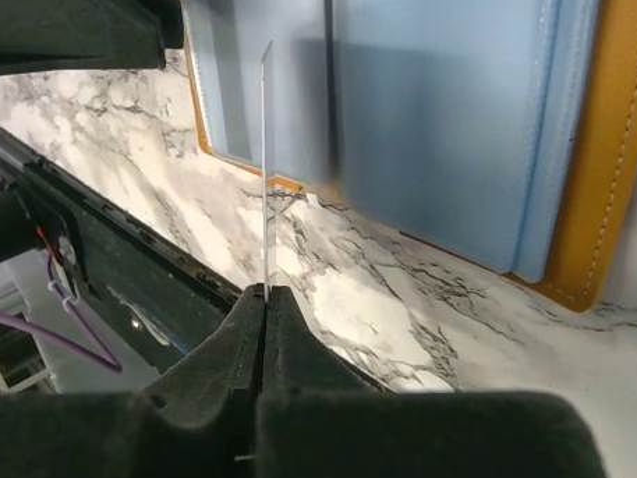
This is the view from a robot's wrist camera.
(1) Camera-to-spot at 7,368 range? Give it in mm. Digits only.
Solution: 2461
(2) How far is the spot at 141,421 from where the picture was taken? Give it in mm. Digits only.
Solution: 37
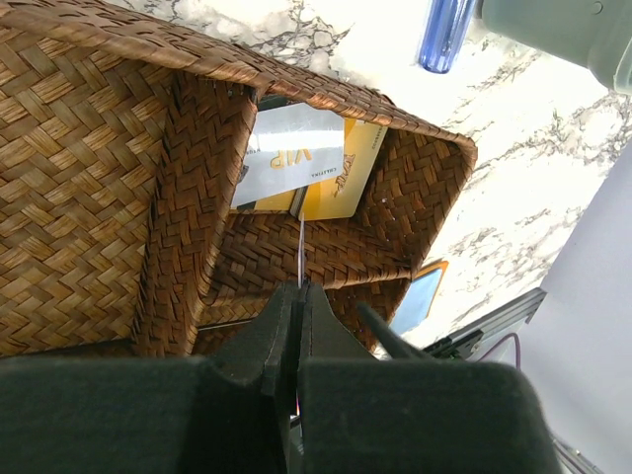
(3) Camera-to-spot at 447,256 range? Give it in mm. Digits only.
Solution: 461
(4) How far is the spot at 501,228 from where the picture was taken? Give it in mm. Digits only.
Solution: 506
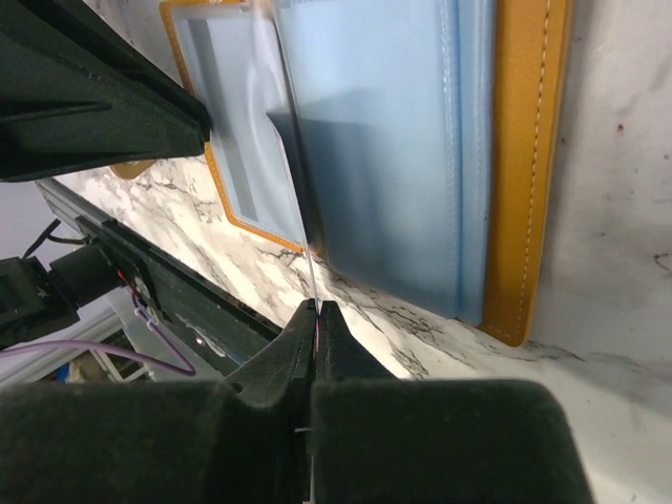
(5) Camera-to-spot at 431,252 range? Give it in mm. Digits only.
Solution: 123
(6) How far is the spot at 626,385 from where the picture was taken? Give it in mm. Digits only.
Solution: 113
